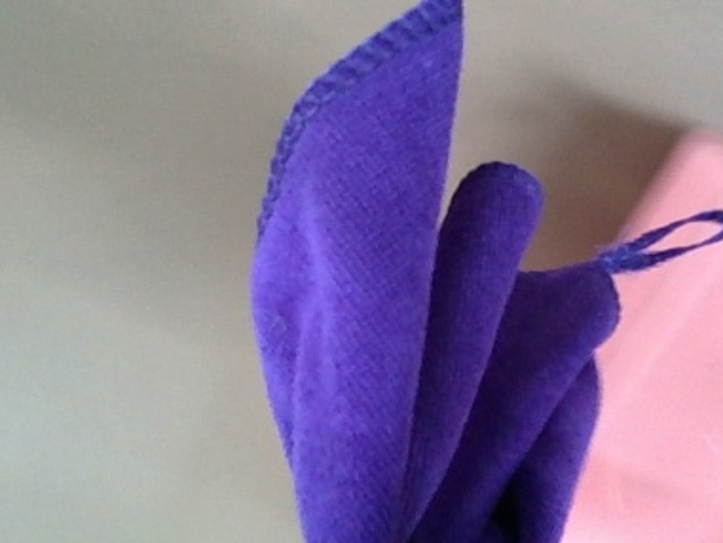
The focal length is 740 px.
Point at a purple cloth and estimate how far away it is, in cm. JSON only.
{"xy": [444, 331], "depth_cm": 14.3}
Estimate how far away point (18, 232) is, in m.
0.40
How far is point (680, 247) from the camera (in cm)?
36.1
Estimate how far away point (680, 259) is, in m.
0.37
